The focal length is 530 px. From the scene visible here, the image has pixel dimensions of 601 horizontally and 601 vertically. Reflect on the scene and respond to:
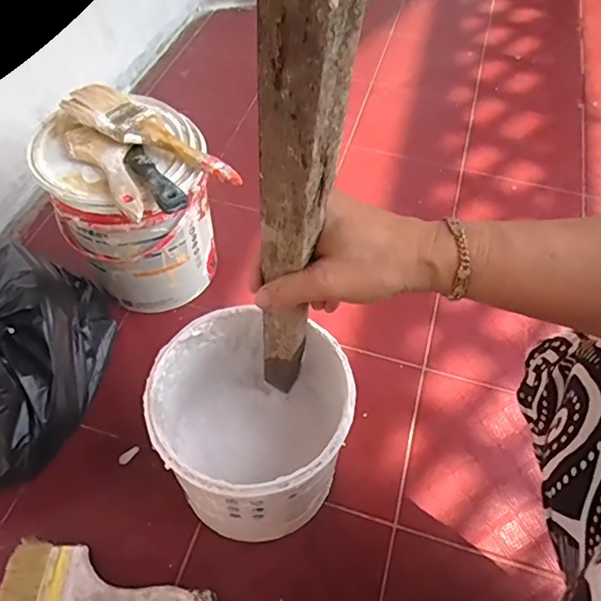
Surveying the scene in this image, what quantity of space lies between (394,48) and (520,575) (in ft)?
3.149

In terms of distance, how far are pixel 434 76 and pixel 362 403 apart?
705 mm

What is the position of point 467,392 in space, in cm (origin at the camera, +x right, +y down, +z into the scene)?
(21.0, 11.6, 67.4)

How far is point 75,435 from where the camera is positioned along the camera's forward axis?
0.625 meters

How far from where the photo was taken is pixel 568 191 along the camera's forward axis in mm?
876

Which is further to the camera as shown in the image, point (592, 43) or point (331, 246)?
point (592, 43)

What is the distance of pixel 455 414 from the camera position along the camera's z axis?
65.6cm

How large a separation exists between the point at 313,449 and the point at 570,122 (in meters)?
0.791

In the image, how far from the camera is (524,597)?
0.546 metres

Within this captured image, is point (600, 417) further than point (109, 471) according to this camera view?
No

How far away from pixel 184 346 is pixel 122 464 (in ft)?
0.662

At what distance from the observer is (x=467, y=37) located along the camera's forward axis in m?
1.108

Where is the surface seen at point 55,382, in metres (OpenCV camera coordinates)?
(-0.251, 0.085, 0.549)

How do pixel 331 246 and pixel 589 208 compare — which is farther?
pixel 589 208

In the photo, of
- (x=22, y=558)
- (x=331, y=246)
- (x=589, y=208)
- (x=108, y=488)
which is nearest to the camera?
(x=331, y=246)

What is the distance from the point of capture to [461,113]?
0.987 meters

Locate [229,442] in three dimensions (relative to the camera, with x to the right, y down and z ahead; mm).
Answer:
(-76, 153, 573)

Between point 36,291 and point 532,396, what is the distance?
0.498 meters

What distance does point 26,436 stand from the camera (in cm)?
52.9

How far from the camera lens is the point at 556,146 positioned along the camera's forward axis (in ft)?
3.044

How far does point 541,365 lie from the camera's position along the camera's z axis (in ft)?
1.533

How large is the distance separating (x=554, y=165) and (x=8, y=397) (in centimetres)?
86.7

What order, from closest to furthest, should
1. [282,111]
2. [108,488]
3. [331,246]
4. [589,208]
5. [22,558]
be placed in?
1. [282,111]
2. [331,246]
3. [22,558]
4. [108,488]
5. [589,208]
